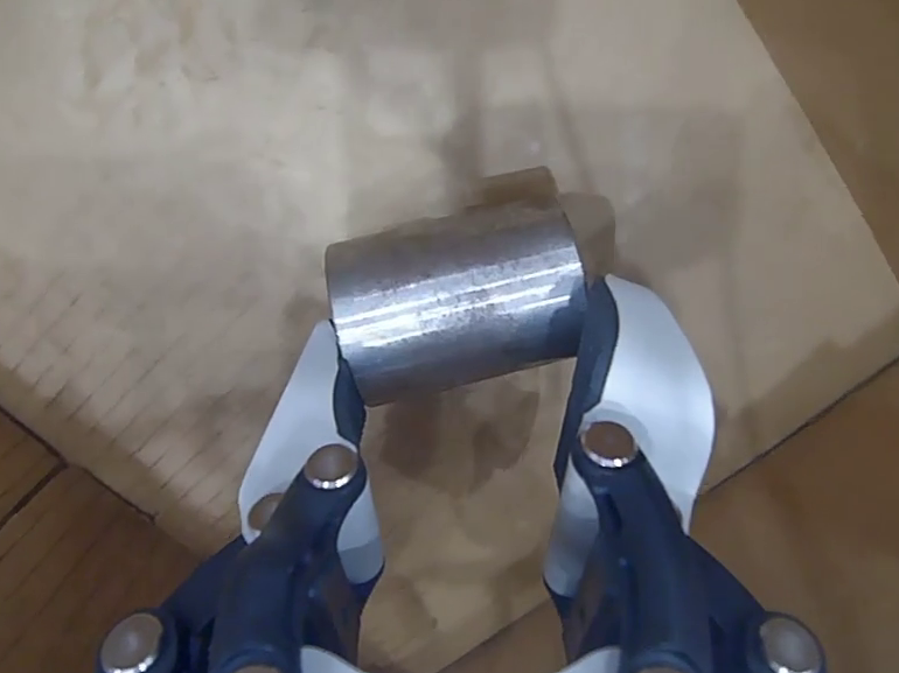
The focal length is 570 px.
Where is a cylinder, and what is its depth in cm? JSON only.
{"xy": [469, 296], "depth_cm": 11.1}
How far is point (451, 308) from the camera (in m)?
0.11
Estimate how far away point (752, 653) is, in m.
0.07
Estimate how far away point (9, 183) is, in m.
0.14
